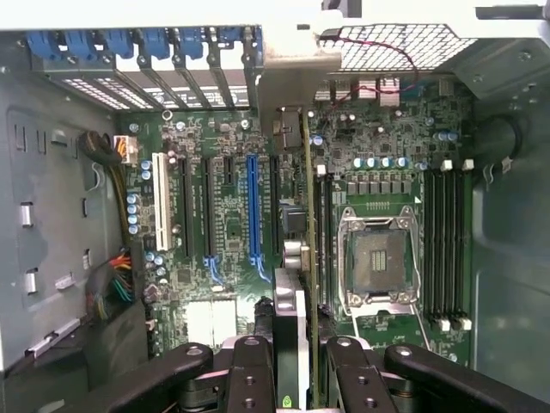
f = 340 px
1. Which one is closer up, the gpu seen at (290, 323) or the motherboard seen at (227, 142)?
gpu
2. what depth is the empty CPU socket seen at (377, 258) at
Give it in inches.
12.5
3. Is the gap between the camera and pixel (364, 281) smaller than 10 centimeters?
No.
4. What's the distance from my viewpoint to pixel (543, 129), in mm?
234
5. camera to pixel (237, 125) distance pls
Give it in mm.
307
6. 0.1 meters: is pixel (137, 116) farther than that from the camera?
Yes.
